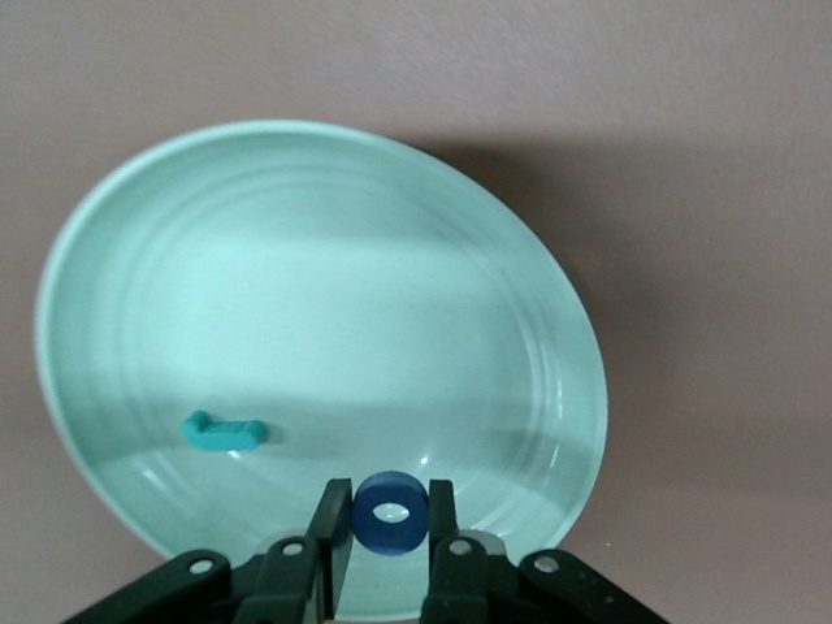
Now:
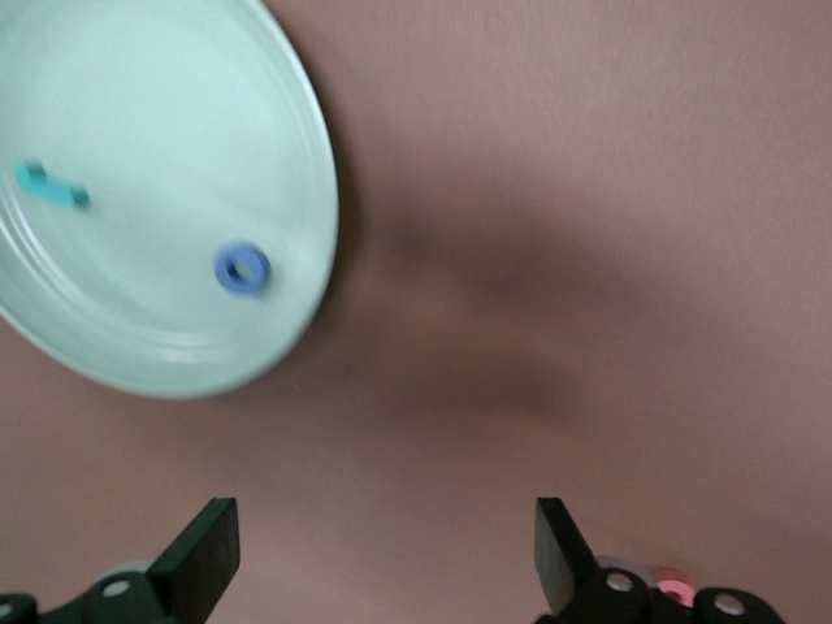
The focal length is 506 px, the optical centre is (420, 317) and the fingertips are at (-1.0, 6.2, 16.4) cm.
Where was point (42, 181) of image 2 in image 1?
[213, 432]
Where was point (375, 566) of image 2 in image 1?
out of view
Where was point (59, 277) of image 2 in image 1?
[260, 523]
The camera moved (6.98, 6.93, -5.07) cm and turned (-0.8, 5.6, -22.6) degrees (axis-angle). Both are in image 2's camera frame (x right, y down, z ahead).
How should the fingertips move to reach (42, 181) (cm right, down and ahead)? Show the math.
Same point in image 1: (213, 432)
Lens distortion: small
Corrected for the turn = (213, 432) rotated by (0.8, -5.6, 22.6) degrees = (125, 328)
Parallax in y = 328 - 181 = 147 px
Pixels from centre = 328 - 317 = 11 px
Depth = (focal length * move down - pixels from centre * move ahead) / parallax = (506 * 6.93 - 11 * (-5.07)) / 147 = (3506.58 - (-55.77)) / 147 = 3562.35 / 147 = 24.2 cm
Right of the camera ≈ -18.3 cm
Down from the camera ≈ -6.6 cm
Offset = (right, down, depth) - fingertips = (-18.3, -6.6, 24.2) - (-1.0, 6.2, 16.4) = (-17.3, -12.8, 7.8) cm
Would the fingertips close on that exact spot? no
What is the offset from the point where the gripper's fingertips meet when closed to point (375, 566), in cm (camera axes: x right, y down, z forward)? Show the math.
Same point in image 1: out of view, so can't triangulate
Depth ≈ 29.9 cm
Right of the camera = (x - centre x) * depth / focal length = (375 - 420) * 29.9 / 506 = -2.7 cm
Down from the camera = (y - centre y) * depth / focal length = (566 - 317) * 29.9 / 506 = 14.7 cm
Offset = (right, down, depth) - fingertips = (-2.7, 14.7, 29.9) - (-1.0, 6.2, 16.4) = (-1.7, 8.5, 13.5) cm
Would the fingertips close on that exact spot? no
